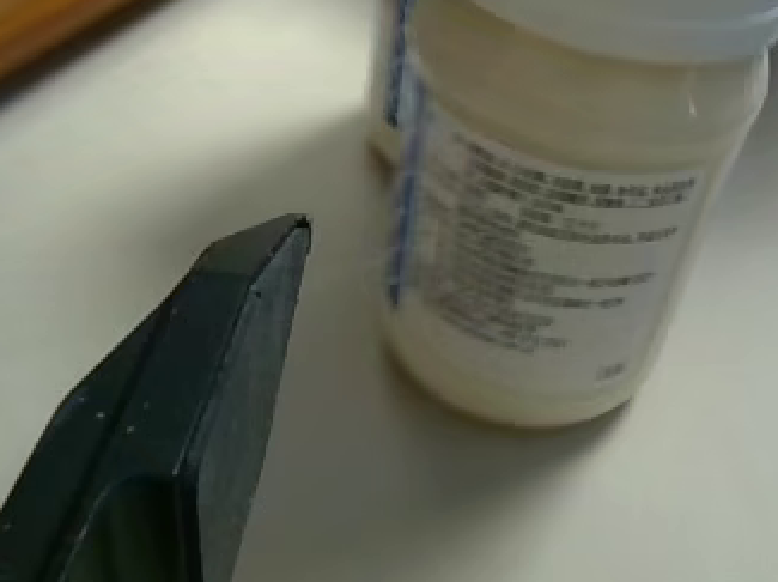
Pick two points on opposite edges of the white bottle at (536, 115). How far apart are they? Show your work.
Actual size: about 5.5 cm
Edge pixels: (414, 95), (737, 149)
Apparent size = sqrt((737 - 414)^2 + (149 - 95)^2) = 327 px
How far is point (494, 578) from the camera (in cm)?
16.9
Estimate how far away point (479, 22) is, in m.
0.146
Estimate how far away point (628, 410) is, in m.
0.200
